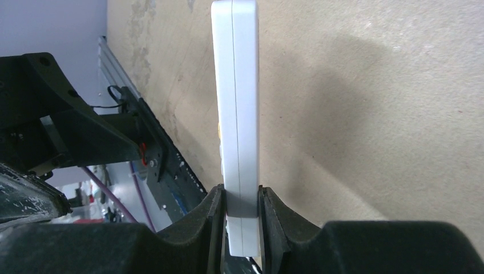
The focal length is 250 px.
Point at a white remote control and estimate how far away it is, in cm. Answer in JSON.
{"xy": [234, 12], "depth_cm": 9.9}
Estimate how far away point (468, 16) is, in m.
0.105
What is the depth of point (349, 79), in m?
0.148
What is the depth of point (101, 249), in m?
0.032
